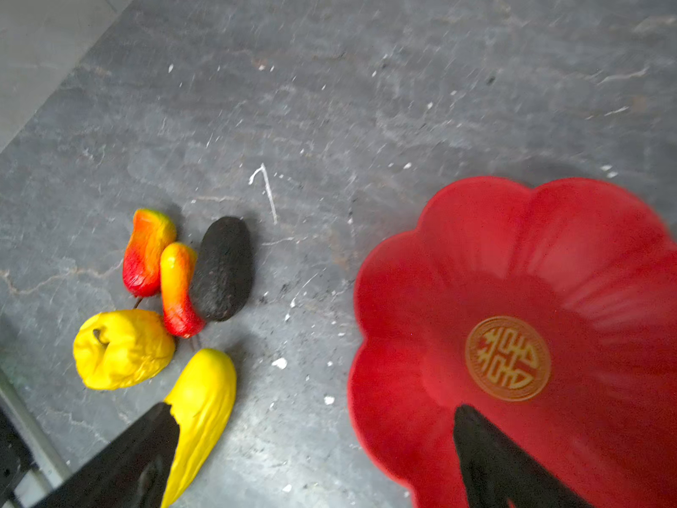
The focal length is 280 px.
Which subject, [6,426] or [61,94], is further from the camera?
[61,94]

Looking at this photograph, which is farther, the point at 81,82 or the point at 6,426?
the point at 81,82

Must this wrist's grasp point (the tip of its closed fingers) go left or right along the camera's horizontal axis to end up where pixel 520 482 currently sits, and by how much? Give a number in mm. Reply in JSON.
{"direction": "right", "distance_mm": 52}

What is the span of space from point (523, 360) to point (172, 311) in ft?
0.976

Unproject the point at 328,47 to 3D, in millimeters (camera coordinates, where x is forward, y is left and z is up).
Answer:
(338, 13, 231)

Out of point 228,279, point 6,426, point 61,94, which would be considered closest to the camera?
point 228,279

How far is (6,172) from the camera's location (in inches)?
13.83

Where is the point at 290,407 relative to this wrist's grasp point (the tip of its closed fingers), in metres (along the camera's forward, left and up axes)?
(0.153, 0.036, -0.076)

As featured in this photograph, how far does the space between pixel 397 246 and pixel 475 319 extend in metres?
0.091

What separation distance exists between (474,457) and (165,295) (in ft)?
0.852

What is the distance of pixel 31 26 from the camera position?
0.390 metres

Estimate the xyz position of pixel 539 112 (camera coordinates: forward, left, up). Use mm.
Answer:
(292, -196, 130)

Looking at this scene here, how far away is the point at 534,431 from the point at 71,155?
560 mm

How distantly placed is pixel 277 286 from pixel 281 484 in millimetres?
155

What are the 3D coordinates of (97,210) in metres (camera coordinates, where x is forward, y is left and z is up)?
(0.319, 0.287, 0.049)

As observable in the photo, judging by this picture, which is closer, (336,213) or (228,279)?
(228,279)

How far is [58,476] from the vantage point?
9.90 inches

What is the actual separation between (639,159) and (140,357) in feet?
1.518

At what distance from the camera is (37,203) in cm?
33.2

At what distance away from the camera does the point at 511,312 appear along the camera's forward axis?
243mm

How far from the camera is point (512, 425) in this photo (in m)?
0.224

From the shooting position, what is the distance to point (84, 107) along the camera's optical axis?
36.2 centimetres

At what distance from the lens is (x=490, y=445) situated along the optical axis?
8.4 cm

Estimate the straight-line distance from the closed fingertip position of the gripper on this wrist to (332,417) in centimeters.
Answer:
16.9

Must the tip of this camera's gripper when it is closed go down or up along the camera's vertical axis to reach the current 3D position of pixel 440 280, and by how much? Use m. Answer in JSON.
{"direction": "up", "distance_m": 0.029}

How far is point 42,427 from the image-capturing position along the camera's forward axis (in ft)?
0.869

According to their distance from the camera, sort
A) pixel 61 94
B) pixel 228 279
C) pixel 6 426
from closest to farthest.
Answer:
pixel 228 279
pixel 6 426
pixel 61 94
